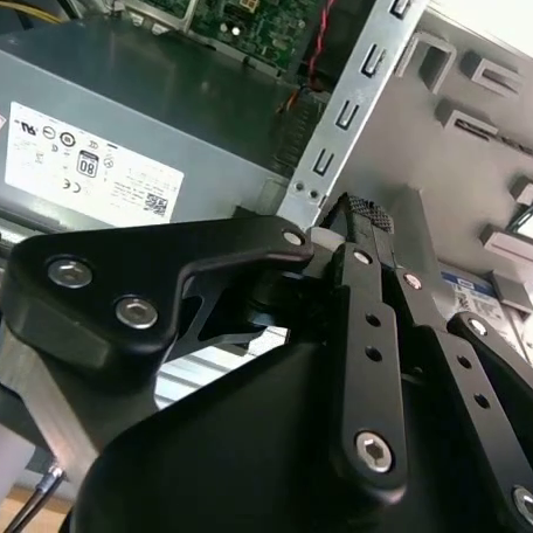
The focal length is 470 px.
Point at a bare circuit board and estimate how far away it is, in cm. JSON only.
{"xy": [260, 13], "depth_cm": 30.0}
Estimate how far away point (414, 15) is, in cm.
15.9
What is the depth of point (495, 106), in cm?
33.6
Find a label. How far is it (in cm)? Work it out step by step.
Location: (69, 167)
Edge pixels: (8, 142), (172, 210)
Apparent span = √((172 - 8)² + (210 - 142)²) = 178 px
Physical span ≈ 7.7 cm
Depth = focal length · physical span / apparent span = 470 · 7.7 / 178 = 20.3 cm
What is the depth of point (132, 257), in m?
0.084
